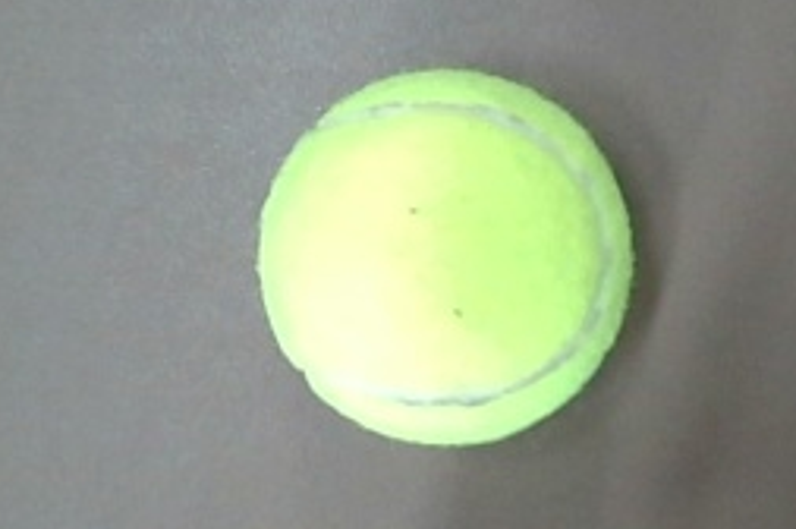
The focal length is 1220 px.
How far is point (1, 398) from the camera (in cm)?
25.8
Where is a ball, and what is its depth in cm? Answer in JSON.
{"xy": [445, 256], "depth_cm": 20.5}
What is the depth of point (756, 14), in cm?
24.6
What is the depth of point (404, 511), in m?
0.26
